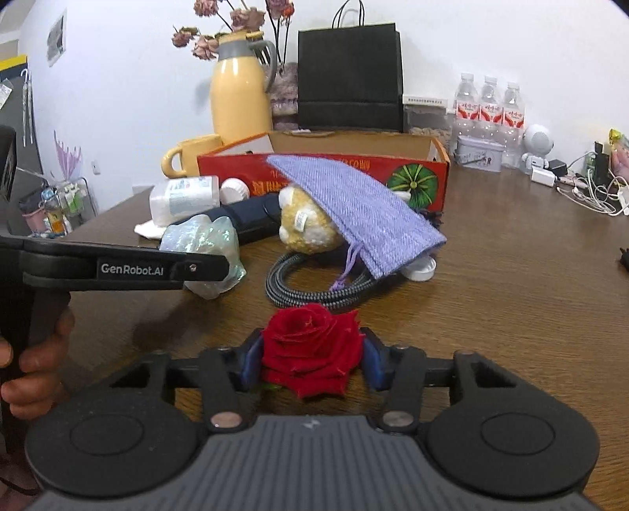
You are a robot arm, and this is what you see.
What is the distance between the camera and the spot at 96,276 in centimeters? About 10.5 cm.
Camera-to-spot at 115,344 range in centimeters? Its depth is about 17.6 cm.
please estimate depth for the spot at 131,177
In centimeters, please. 120.6 cm from the camera.
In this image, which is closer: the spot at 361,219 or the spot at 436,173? The spot at 361,219 is closer to the camera.
